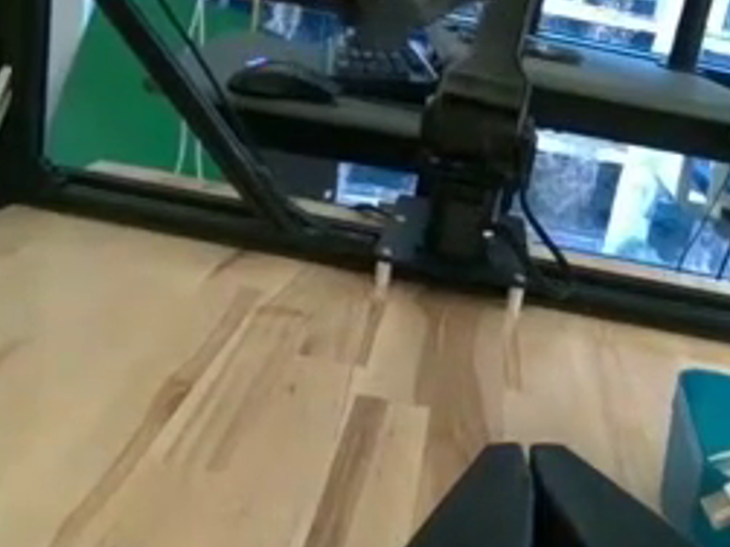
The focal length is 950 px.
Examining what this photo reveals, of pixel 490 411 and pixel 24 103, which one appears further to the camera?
pixel 24 103

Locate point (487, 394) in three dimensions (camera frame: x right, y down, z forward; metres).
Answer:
(0.076, 0.074, 0.571)

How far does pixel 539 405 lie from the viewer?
568mm

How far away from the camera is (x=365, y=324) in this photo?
649 mm

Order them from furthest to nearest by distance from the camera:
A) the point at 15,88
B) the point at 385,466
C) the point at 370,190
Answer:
the point at 370,190, the point at 15,88, the point at 385,466

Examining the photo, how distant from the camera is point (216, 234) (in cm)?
76.4

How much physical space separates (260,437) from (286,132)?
62.8 centimetres

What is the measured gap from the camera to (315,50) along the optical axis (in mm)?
1326

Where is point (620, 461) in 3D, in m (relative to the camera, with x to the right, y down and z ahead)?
(0.144, 0.105, 0.513)

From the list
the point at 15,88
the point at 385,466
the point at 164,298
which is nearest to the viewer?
the point at 385,466

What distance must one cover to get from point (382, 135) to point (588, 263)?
12.21 inches

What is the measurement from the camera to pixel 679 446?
0.446 meters

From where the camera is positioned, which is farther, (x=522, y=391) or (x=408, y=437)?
(x=522, y=391)

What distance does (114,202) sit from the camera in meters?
0.772

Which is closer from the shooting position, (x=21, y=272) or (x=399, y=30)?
(x=399, y=30)

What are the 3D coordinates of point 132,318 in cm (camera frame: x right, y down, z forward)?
(-14.3, 2.9, 60.1)

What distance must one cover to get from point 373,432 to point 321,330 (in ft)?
0.439

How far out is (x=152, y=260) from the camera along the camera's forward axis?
70.4 cm

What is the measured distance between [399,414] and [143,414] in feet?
0.453

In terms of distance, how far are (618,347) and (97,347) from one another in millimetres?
363

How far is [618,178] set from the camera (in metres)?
3.380

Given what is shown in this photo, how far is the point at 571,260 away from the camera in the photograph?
2.776 ft

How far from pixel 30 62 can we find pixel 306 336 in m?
0.321
